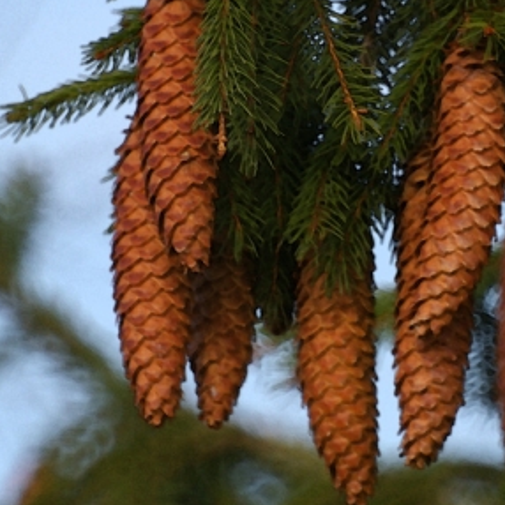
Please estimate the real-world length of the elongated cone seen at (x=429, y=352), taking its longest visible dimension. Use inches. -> 4.9 in
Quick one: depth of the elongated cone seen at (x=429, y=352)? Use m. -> 0.780 m
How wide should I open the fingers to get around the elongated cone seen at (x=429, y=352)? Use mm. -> 30 mm
